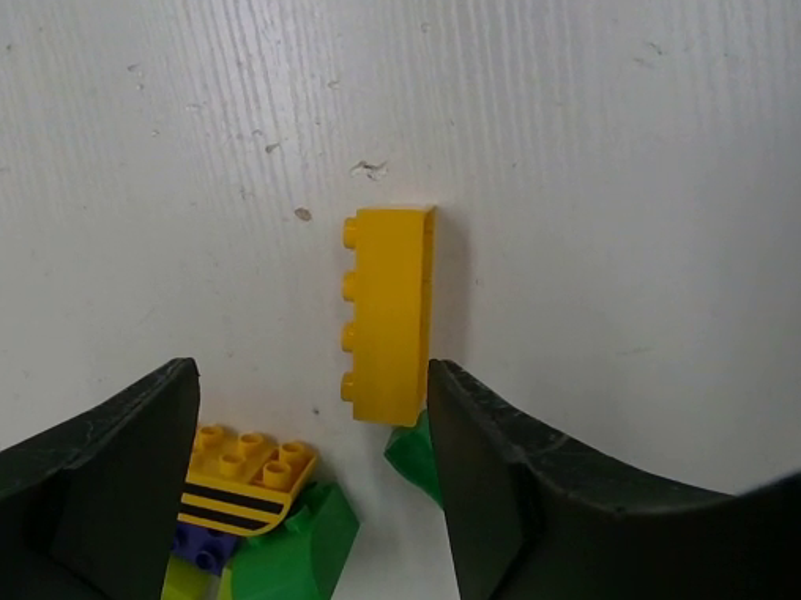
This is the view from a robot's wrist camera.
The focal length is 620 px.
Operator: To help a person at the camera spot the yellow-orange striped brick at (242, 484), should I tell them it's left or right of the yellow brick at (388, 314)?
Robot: Left.
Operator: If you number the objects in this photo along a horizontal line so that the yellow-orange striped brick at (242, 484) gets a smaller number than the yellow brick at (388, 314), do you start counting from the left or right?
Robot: Left.
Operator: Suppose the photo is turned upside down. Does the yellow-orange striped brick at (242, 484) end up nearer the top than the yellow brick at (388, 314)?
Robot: Yes.
